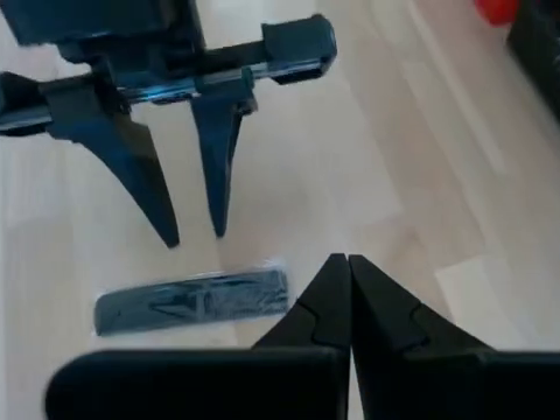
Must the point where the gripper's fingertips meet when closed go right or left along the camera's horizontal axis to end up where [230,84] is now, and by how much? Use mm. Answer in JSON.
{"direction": "left", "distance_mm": 43}

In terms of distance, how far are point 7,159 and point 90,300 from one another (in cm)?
13.6

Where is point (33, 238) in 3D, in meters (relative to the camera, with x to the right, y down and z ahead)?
(-0.173, 0.020, 0.282)

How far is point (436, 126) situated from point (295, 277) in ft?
0.552

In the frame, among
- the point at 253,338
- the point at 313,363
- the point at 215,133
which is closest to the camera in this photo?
the point at 313,363

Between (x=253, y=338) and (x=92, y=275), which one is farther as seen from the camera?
(x=92, y=275)

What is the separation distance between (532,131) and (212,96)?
26.5 cm

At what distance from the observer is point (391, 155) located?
0.957 ft

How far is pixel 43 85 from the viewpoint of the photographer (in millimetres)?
181

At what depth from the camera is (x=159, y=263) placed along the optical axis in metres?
0.270

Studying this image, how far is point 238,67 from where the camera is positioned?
0.181 metres

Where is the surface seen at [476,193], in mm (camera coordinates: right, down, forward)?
(150, -13, 276)

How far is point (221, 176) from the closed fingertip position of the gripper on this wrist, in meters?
0.110

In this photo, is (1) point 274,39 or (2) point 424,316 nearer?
(2) point 424,316

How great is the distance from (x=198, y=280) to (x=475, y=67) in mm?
292

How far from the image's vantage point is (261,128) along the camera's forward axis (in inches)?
12.07

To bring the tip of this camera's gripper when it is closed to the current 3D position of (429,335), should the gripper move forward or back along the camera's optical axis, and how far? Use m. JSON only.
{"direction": "back", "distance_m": 0.046}

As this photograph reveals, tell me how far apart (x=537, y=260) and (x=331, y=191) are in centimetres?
15.6

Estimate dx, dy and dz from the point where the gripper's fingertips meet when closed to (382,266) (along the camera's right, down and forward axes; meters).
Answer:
(0.051, 0.022, 0.152)

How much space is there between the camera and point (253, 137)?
304 millimetres

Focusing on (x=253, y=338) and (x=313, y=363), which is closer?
(x=313, y=363)

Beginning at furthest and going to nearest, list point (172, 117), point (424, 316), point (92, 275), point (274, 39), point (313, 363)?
point (172, 117)
point (92, 275)
point (274, 39)
point (424, 316)
point (313, 363)

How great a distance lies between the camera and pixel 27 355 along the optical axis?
25.3 cm

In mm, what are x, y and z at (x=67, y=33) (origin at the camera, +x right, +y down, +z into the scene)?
(-73, -61, 137)

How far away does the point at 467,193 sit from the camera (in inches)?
10.89

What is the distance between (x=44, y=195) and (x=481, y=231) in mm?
322

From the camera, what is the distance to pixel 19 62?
0.344m
